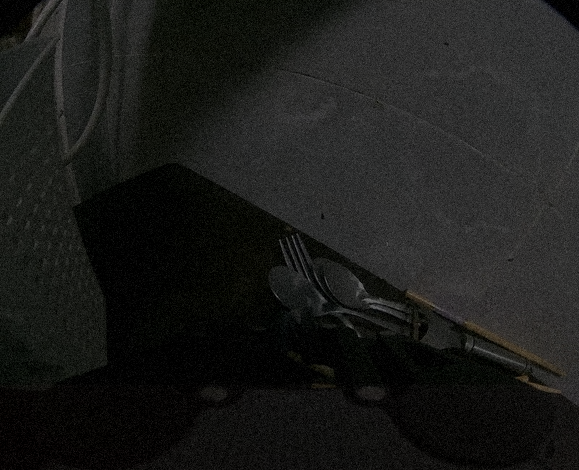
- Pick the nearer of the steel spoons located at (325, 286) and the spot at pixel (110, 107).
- The steel spoons located at (325, 286).
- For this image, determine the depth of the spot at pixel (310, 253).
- About 23.9 cm.
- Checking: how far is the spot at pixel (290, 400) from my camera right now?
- About 5.4 cm.
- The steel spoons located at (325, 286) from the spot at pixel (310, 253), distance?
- About 5.1 cm.
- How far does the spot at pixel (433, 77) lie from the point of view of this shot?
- About 12.9 cm.
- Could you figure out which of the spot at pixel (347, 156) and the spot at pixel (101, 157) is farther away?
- The spot at pixel (101, 157).
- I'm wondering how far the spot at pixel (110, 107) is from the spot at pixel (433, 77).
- About 47.1 cm.
